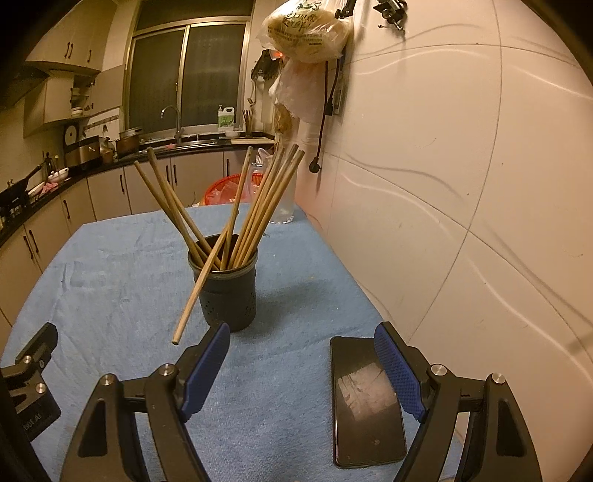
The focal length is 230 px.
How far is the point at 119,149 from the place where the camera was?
1.233 metres

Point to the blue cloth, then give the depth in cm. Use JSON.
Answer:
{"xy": [111, 278], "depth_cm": 31.2}

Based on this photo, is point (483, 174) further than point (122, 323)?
No

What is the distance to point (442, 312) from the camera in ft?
1.034

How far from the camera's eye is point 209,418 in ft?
0.577

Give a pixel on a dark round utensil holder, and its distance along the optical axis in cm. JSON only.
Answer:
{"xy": [227, 293], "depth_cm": 23.7}

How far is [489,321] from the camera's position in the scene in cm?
22.5

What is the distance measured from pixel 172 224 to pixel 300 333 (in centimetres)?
41.8

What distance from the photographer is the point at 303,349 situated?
266 mm

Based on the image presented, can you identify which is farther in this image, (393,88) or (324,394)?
(393,88)

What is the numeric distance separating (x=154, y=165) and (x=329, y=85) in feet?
2.034

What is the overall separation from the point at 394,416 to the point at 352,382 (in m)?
0.064

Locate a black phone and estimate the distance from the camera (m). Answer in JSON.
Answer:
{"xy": [365, 400], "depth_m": 0.201}

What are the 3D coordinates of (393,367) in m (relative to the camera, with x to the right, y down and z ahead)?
(0.042, 0.047, 0.088)

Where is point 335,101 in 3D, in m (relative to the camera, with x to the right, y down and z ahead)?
(0.104, -0.465, 0.535)

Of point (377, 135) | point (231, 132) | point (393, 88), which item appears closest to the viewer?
point (393, 88)

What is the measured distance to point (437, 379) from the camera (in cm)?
6.4

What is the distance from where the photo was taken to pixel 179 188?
1345 mm

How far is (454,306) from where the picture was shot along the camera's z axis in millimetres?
292

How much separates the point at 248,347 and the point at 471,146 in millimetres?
404
